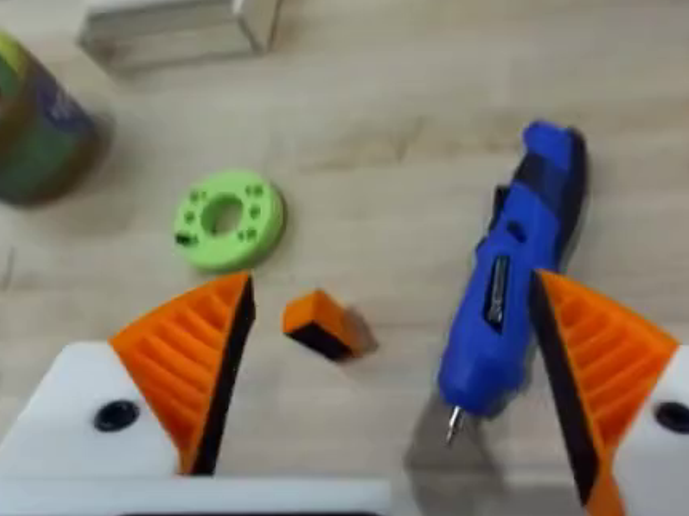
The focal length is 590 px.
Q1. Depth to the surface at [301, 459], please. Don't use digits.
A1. thirty-nine centimetres

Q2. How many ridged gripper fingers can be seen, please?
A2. There are two ridged gripper fingers in view.

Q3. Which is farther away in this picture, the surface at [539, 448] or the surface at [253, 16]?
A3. the surface at [253, 16]

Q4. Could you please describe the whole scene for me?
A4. A light wooden surface holds a blue and black handheld tool with a metal tip, a light green ring with small holes, and a small orange and black block. A blurry jar-like container is at the left edge, and part of a pale, shiny object is at the top. Orange and black gripper fingers on white mounts reach in from the bottom corners.

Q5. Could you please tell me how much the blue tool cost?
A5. Sorry, the photo can't show that.

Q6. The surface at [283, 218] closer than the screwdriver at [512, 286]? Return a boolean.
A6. false

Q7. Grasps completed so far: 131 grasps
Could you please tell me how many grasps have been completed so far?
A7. So far, 131 grasps have been completed.

